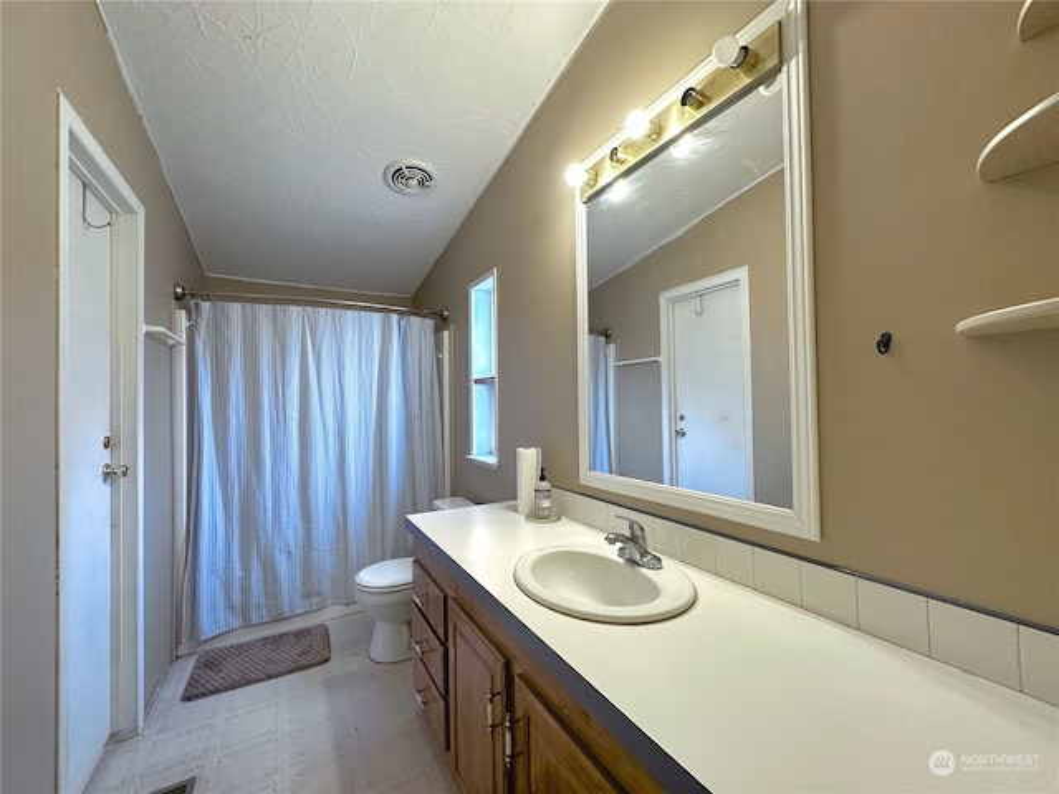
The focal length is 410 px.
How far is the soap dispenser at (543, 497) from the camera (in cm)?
154.9
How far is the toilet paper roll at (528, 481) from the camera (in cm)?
164.5
